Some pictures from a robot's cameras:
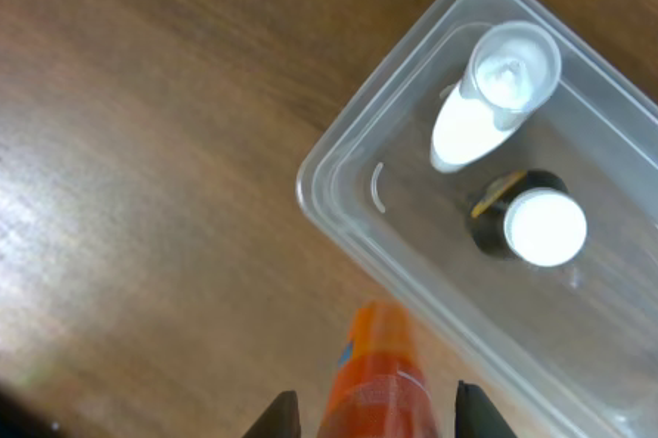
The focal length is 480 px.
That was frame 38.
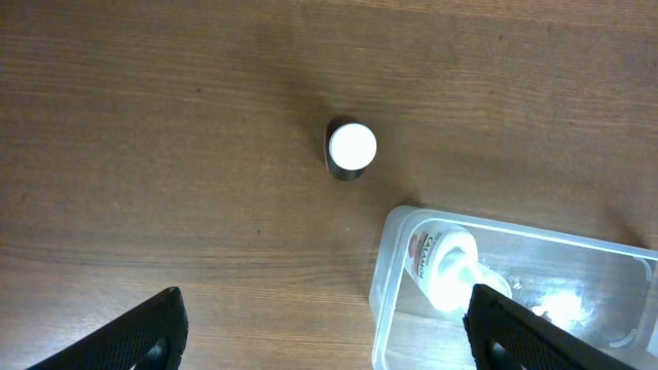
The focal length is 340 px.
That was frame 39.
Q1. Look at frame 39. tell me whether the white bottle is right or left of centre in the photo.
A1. Right

